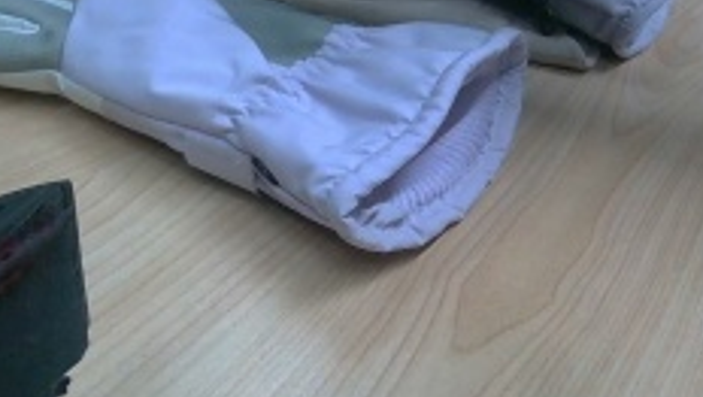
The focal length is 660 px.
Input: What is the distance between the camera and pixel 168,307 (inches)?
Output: 6.8 in
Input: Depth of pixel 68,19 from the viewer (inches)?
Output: 9.5 in
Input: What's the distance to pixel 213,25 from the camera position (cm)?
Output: 22.1 cm
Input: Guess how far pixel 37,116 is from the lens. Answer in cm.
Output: 24.4 cm
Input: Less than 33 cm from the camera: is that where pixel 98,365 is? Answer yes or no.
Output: Yes
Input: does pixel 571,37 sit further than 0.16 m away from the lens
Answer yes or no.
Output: Yes
